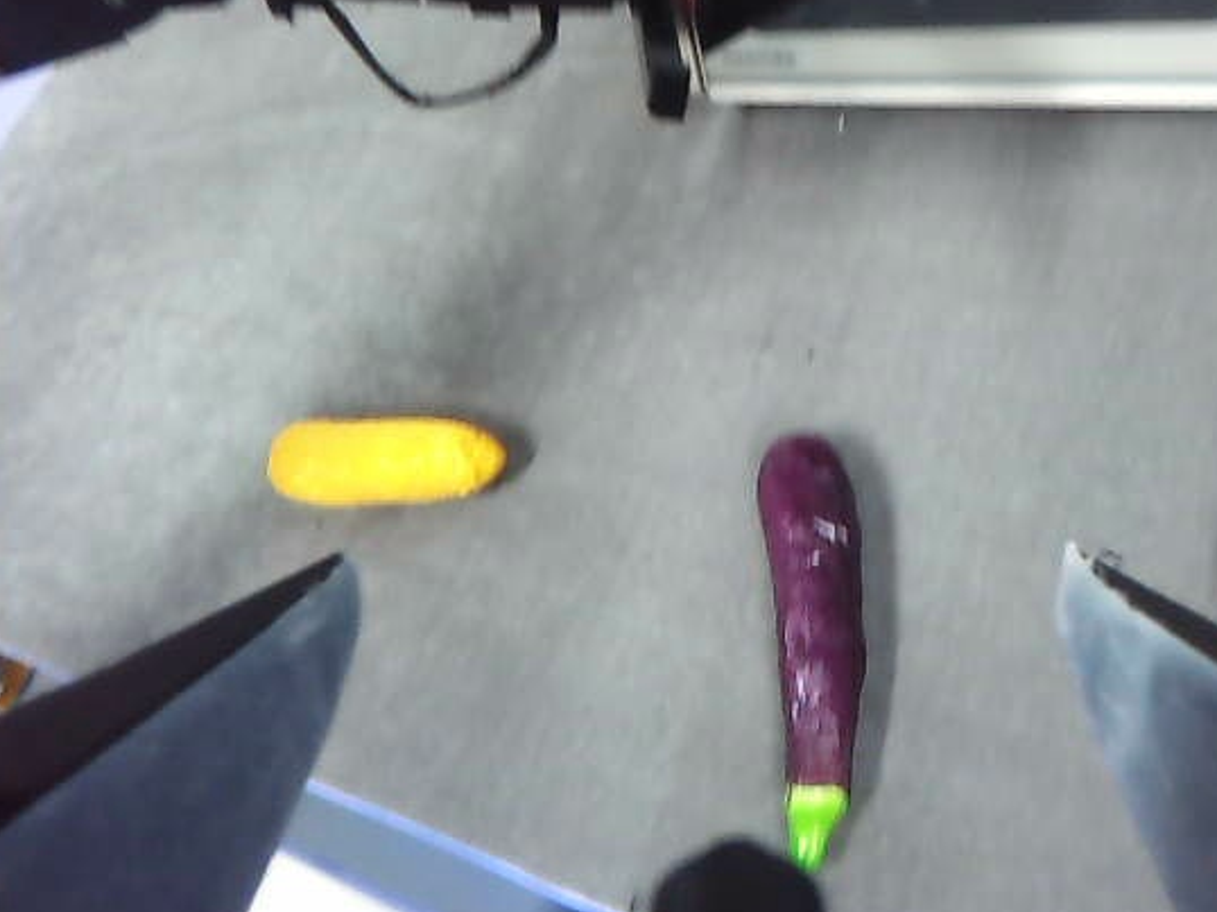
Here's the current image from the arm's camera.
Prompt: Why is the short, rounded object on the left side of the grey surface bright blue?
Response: It is not blue; that object is yellow.

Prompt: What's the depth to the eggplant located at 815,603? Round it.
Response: 39 centimetres

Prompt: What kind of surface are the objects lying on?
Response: They are lying on a grey, cloth-like surface.

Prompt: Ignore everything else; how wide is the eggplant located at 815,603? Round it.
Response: 3 centimetres

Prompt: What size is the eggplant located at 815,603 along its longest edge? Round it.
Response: 15 centimetres

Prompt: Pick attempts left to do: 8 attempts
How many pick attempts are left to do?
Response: There are 8 attempts left to do.

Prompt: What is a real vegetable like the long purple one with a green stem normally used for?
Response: It is normally cooked and eaten as food.

